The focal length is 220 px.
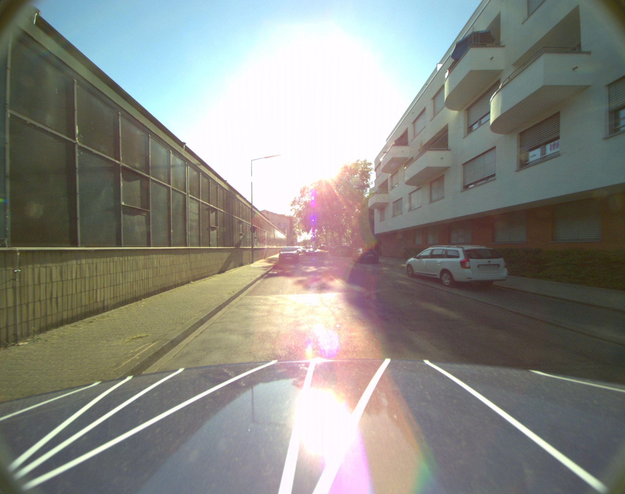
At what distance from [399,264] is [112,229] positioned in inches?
607

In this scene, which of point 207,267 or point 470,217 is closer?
point 207,267

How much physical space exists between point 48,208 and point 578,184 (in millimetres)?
13303

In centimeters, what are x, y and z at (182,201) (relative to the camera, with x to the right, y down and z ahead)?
(-465, -169, 780)

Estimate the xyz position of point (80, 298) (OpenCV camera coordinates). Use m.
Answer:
(-4.26, 0.89, 4.01)

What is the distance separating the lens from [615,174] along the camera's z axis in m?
6.13

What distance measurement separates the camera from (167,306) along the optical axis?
558 centimetres

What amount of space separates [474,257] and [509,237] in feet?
20.8

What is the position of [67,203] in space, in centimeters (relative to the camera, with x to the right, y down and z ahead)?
(-439, -82, 392)

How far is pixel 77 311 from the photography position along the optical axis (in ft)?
13.0

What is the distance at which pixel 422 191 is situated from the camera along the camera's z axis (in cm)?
1678

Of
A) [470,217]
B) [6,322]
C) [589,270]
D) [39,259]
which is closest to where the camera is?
[6,322]

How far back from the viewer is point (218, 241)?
11218 mm

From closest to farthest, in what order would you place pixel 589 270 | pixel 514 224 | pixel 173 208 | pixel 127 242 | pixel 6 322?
pixel 6 322 < pixel 127 242 < pixel 173 208 < pixel 589 270 < pixel 514 224

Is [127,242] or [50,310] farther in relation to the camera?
[127,242]

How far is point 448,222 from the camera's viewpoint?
16.1 meters

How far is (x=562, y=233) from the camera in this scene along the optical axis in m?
8.90

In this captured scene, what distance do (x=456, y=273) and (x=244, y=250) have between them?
506 inches

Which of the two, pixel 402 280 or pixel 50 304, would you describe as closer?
pixel 50 304

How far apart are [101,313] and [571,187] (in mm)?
13422

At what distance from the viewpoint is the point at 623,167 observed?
598 centimetres

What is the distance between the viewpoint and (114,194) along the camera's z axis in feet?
16.2

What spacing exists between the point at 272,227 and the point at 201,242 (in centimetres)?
2218
